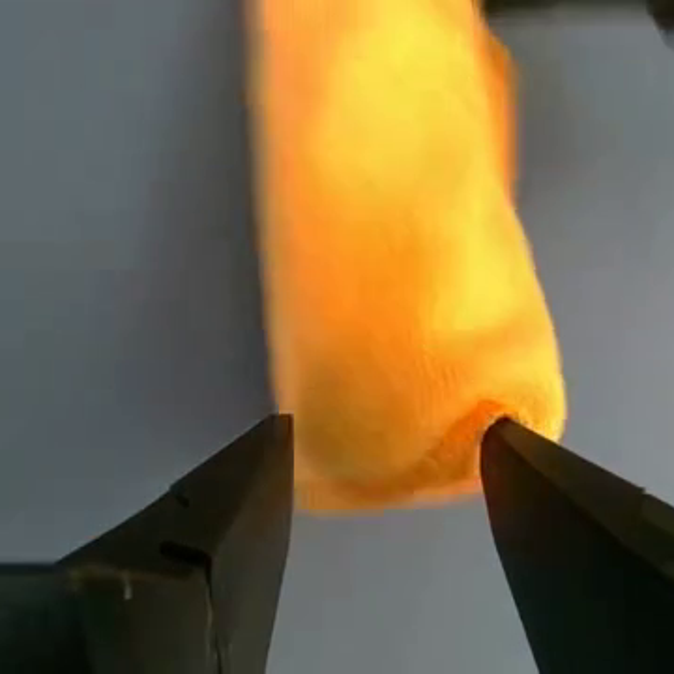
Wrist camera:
Distance, please: fingertips to the towel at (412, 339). In inches, please. Digits only.
Answer:
1.0
